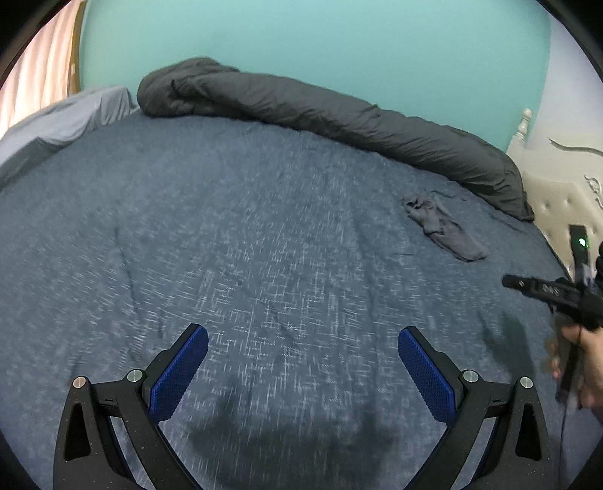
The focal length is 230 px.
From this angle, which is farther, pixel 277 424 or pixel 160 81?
pixel 160 81

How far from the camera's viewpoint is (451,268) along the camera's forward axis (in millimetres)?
356

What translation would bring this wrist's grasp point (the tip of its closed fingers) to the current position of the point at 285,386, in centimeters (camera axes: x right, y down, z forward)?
(-1.5, 7.9, 4.7)

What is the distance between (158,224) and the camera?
27.6 cm

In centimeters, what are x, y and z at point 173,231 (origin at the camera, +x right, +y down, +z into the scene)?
(-17.1, -3.1, 27.2)

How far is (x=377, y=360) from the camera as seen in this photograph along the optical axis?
21.2cm

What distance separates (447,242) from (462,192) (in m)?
0.447

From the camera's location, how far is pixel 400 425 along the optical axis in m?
0.162

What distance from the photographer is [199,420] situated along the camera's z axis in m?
0.138

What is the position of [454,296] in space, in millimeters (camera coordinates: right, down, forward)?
(236, 65, 304)

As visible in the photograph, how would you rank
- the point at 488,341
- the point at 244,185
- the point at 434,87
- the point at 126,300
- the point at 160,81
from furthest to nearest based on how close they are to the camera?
the point at 434,87
the point at 160,81
the point at 244,185
the point at 488,341
the point at 126,300

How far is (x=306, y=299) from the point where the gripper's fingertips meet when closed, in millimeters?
119

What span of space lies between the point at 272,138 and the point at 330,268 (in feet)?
1.562

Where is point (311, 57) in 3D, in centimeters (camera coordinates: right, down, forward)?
(3.5, -84.6, 72.0)

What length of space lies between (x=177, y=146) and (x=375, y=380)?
2.013ft

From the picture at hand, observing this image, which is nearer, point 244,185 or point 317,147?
point 244,185

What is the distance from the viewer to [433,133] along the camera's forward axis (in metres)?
0.643

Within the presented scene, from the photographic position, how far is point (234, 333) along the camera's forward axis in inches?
7.94

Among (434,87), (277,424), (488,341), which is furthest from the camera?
(434,87)

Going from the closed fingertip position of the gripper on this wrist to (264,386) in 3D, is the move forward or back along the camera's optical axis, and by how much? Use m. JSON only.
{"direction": "forward", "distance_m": 0.043}

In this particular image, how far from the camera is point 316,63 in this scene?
74.1 cm

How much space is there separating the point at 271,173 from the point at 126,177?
0.302 metres

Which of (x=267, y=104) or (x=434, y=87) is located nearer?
(x=267, y=104)

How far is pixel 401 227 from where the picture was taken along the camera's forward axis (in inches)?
16.08

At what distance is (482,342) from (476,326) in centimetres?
2.8

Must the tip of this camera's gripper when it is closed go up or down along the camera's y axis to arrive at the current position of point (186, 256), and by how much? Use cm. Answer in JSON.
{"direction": "up", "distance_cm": 3.4}

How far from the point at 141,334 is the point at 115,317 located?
1.57 inches
